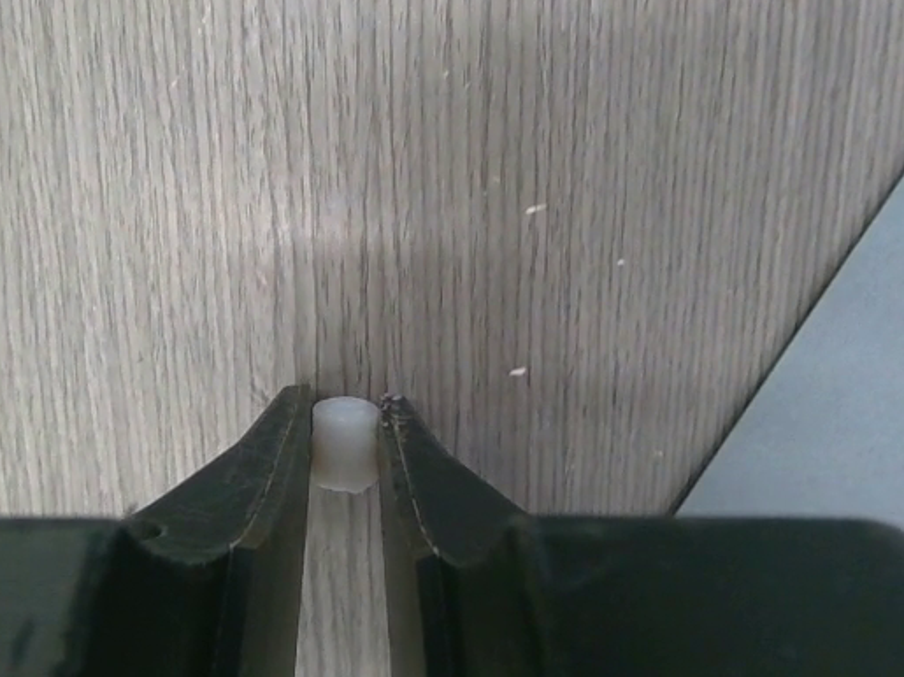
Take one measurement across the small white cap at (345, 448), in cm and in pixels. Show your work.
Real size ≈ 2.0 cm
Endpoints: (344, 491), (347, 397)
Apparent size = √((347 − 344)² + (491 − 397)²) = 94 px
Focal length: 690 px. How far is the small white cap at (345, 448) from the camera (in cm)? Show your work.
Distance = focal length × real size ÷ apparent size = 690 × 2.0 ÷ 94 = 14.7 cm
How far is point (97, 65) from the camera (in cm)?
14.1
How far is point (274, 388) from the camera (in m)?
0.152
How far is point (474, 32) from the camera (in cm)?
13.6
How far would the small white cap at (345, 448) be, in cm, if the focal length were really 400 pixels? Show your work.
Distance = focal length × real size ÷ apparent size = 400 × 2.0 ÷ 94 = 8.5 cm
